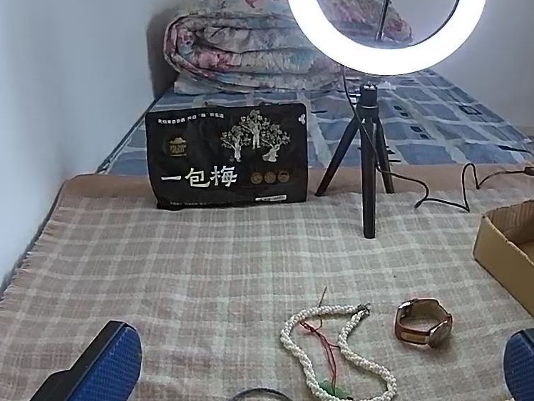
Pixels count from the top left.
**Question:** Suppose the black bag at x=207, y=157 exactly fills one box and the brown watch exactly fills another. Which box holds the brown watch, the smaller box or the bigger box?
**Answer:** The smaller box

**Question:** Would the brown watch be in the half of this photo touching the neighbouring image if the neighbour went on the left?
**Answer:** No

**Question:** Which would need the larger protective sleeve, the black bag at x=207, y=157 or the brown watch?
**Answer:** The black bag

